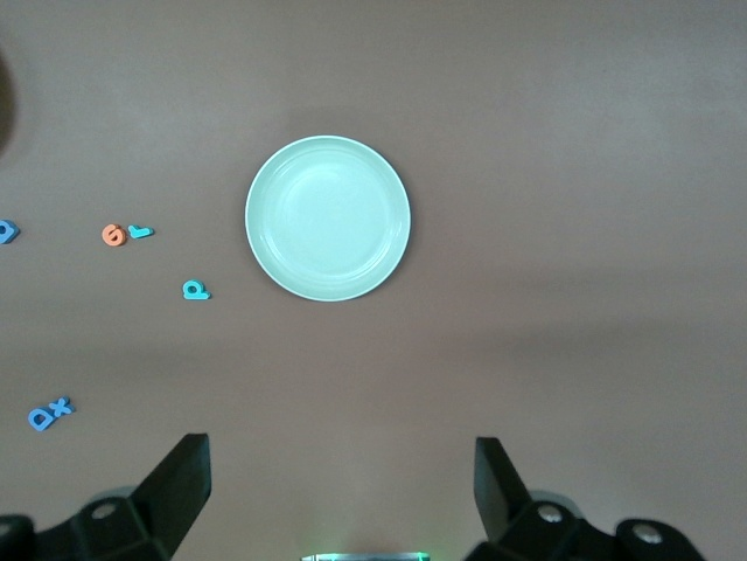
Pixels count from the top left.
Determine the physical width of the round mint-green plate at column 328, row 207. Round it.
Around 8 in

